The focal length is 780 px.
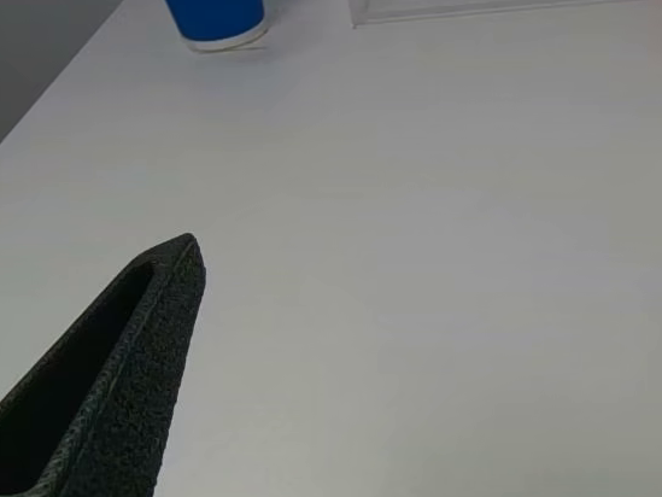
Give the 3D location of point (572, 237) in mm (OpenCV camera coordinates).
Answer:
(104, -5, 324)

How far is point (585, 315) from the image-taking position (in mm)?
286

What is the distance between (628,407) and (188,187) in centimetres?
25.4

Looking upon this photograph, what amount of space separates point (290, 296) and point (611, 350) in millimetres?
134

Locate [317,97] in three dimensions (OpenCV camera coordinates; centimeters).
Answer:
(-0.6, -8.9, 47.1)

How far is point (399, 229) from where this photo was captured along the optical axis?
35.2cm

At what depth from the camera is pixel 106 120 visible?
0.499 m

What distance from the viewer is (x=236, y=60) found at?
1.757 ft

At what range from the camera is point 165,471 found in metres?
0.270

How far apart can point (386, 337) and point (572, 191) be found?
12.0cm

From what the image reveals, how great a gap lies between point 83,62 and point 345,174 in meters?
0.275

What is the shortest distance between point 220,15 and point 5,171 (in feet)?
0.555

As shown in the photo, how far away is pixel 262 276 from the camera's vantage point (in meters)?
0.345

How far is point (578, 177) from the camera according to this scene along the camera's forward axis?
35.6cm

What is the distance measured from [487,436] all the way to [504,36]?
31.7cm

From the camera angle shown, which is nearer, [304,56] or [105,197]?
[105,197]

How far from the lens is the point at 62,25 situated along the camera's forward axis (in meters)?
0.797

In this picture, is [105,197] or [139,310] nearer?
[139,310]

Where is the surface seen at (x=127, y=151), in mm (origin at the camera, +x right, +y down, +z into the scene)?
(-112, -54, 462)

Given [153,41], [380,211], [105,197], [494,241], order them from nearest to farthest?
[494,241]
[380,211]
[105,197]
[153,41]

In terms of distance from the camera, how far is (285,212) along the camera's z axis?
0.381m

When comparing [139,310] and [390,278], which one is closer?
[139,310]

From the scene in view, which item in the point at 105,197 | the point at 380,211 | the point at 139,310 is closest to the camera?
the point at 139,310
